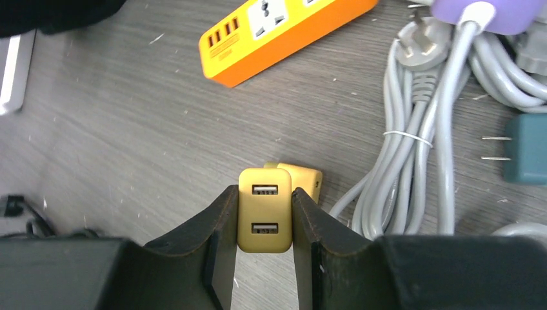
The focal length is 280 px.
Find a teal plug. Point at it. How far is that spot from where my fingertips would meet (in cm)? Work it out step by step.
Where the fingertips would meet: at (264, 192), depth ≈ 14.9 cm
Teal plug: at (525, 139), depth ≈ 16.0 cm
Ahead = object depth - fingertip depth = 16.0 - 14.9 = 1.1 cm
Right of the fingertips ≈ 15.1 cm
Down from the fingertips ≈ -2.9 cm
Distance = sqrt(ahead^2 + right^2 + down^2) = sqrt(1.1^2 + 15.1^2 + (-2.9)^2) = 15.4 cm
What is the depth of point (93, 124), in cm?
37.6
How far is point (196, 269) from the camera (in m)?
0.068
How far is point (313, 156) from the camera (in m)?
0.239
